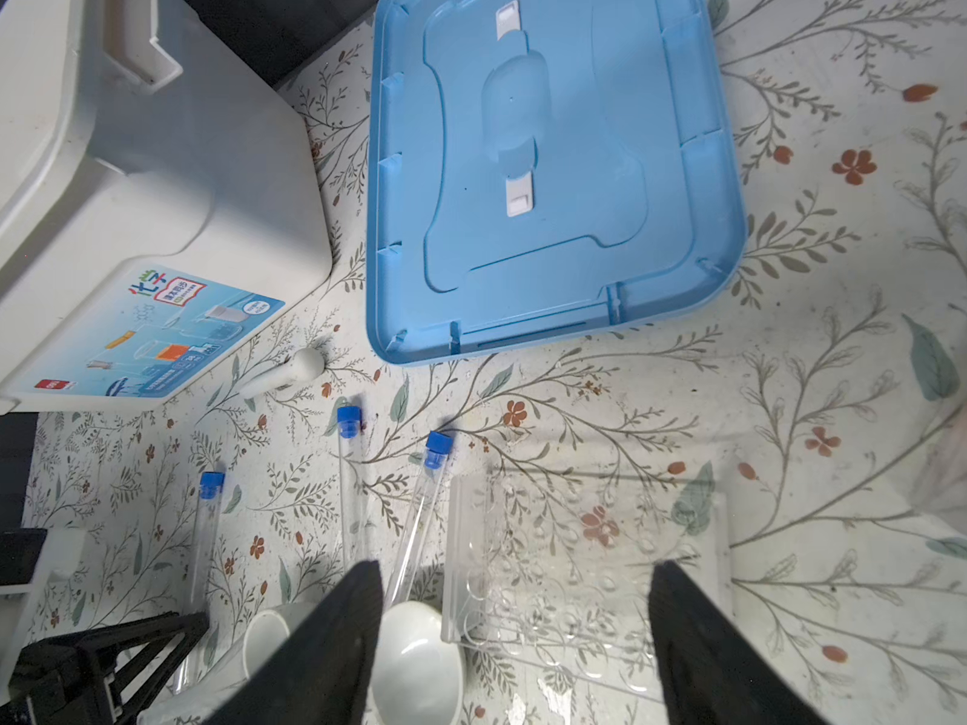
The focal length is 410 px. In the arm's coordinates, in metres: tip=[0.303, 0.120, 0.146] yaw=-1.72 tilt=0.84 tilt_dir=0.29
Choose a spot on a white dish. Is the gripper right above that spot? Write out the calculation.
White dish: pixel (418, 668)
Going straight down, the gripper lands at: (624, 522)
Gap right in the image ~ -0.121 m
Gap up in the image ~ -0.077 m
Image right, in the arm's axes = (cos(yaw), sin(yaw)) = (cos(-1.72), sin(-1.72)) = (-0.149, -0.989)
Image up, in the arm's axes = (-sin(yaw), cos(yaw)) = (0.989, -0.149)
Move = gap right * image right + gap up * image up = -0.121 * (-0.149, -0.989) + (-0.077) * (0.989, -0.149) = (-0.058, 0.131) m
Goal = tip + move = (0.303, 0.120) + (-0.058, 0.131) = (0.245, 0.251) m
Distance to move = sqrt((-0.058)**2 + 0.131**2) = 0.143 m
Lined up (within 0.02 m)? 0.143 >= 0.02, so no
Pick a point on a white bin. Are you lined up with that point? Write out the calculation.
White bin: pixel (144, 234)
Going straight down, the gripper lands at: (624, 522)
Gap right in the image ~ -0.238 m
Gap up in the image ~ 0.150 m
Image right, in the arm's axes = (cos(yaw), sin(yaw)) = (cos(-1.72), sin(-1.72)) = (-0.149, -0.989)
Image up, in the arm's axes = (-sin(yaw), cos(yaw)) = (0.989, -0.149)
Move = gap right * image right + gap up * image up = -0.238 * (-0.149, -0.989) + 0.150 * (0.989, -0.149) = (0.184, 0.213) m
Goal = tip + move = (0.303, 0.120) + (0.184, 0.213) = (0.487, 0.333) m
Distance to move = sqrt(0.184**2 + 0.213**2) = 0.281 m
Lined up (within 0.02 m)? 0.281 >= 0.02, so no
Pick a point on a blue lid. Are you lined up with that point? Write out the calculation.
Blue lid: pixel (556, 206)
Going straight down, the gripper lands at: (624, 522)
Gap right in the image ~ -0.026 m
Gap up in the image ~ 0.175 m
Image right, in the arm's axes = (cos(yaw), sin(yaw)) = (cos(-1.72), sin(-1.72)) = (-0.149, -0.989)
Image up, in the arm's axes = (-sin(yaw), cos(yaw)) = (0.989, -0.149)
Move = gap right * image right + gap up * image up = -0.026 * (-0.149, -0.989) + 0.175 * (0.989, -0.149) = (0.177, 0.000) m
Goal = tip + move = (0.303, 0.120) + (0.177, 0.000) = (0.480, 0.120) m
Distance to move = sqrt(0.177**2 + 0.000**2) = 0.177 m
Lined up (within 0.02 m)? 0.177 >= 0.02, so no
